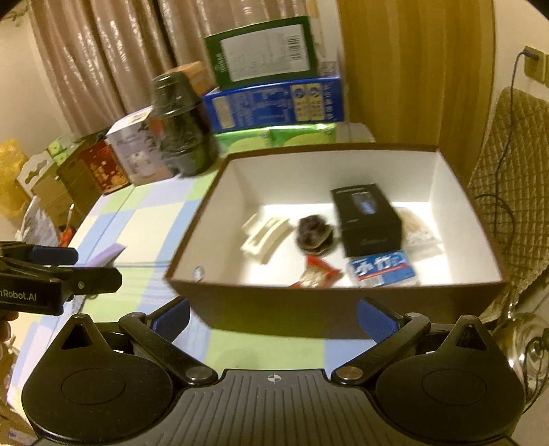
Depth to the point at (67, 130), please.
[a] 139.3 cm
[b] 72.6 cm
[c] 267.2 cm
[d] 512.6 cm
[a]
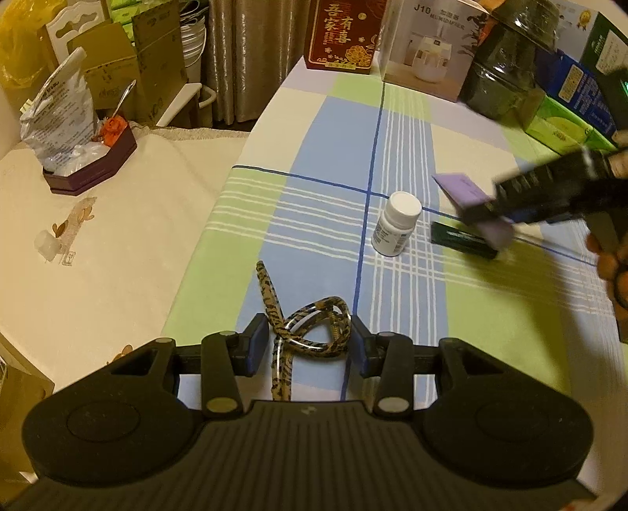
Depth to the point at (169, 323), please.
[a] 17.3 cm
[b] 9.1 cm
[a]
